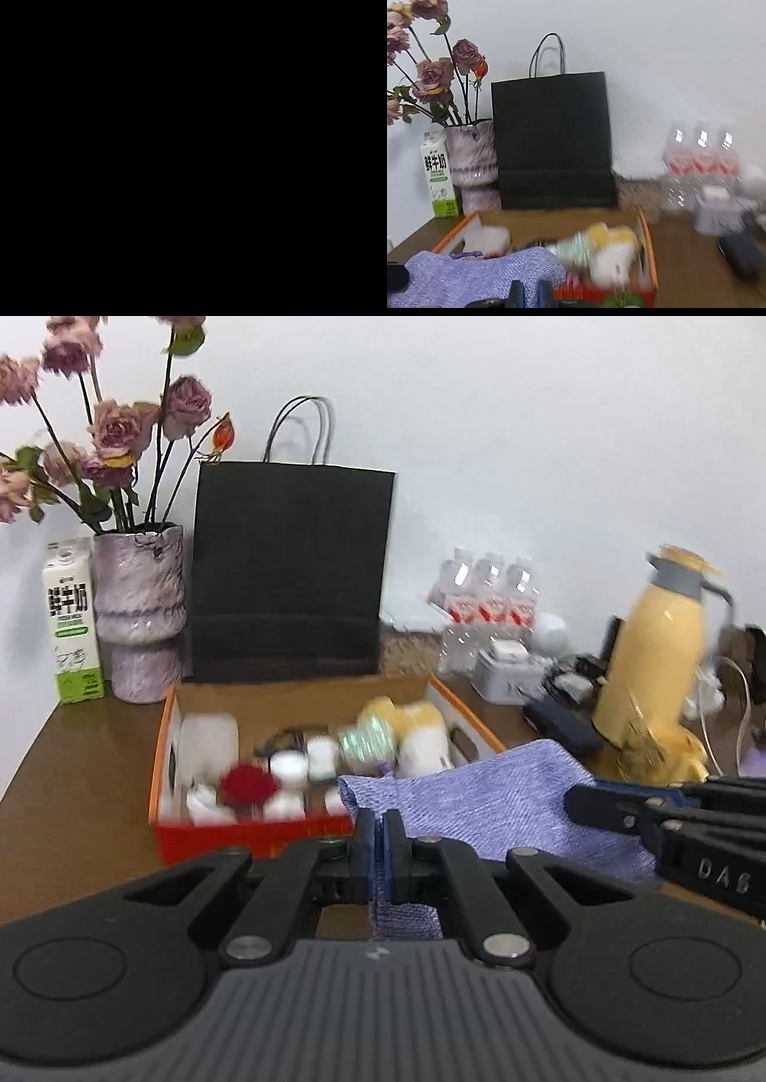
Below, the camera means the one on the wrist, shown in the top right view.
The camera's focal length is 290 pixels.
Estimate the real-world distance between the cloth seen at column 472, row 281 and pixel column 695, row 88. Give it in centimeters.
Answer:
Roughly 63.6 centimetres.
For the log: distance between the box seen at column 649, row 249 and pixel column 514, row 203 in centimeters?
Answer:
Best guess: 36.5 centimetres.
does the box seen at column 649, row 249 sit closer to the lens than the cloth seen at column 472, row 281 does
Write 1 for yes and 0 for no.
Answer:
0
From where the camera sits, does pixel column 638, row 116 lie nearer than pixel column 629, row 292? Write 1 for yes and 0 for no.
Answer:
0
How much depth separates pixel column 692, row 286 from pixel column 495, row 35 in centimeters?
Answer:
Around 28.1 centimetres, I think.
